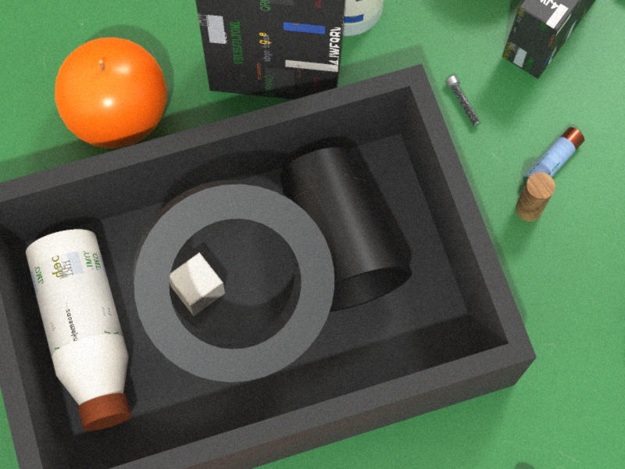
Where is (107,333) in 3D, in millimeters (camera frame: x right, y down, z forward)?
(-125, 60, 721)

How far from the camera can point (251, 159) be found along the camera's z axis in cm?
77.3

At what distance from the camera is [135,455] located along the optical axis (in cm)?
73.5

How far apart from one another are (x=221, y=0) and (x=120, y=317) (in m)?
0.21

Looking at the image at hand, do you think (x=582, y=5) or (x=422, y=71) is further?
(x=582, y=5)

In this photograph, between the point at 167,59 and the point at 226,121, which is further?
the point at 167,59

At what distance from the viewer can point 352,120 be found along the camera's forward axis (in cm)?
76.6

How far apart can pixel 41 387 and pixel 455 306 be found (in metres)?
0.27

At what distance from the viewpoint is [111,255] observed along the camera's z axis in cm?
77.9

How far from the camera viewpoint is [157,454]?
26.14 inches

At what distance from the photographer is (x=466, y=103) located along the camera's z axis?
815 millimetres

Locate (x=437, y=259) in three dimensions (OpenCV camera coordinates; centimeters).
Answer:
(8.3, 1.6, 78.1)

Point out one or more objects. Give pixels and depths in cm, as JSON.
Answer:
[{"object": "bottle", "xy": [81, 324], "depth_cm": 71.6}, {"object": "cup", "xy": [347, 225], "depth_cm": 71.8}]

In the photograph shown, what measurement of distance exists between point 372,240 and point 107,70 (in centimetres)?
20.2

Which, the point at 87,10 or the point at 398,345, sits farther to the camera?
the point at 87,10

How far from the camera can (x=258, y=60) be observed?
30.45 inches

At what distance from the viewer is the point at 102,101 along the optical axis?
29.56 inches

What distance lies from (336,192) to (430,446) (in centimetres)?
17.1
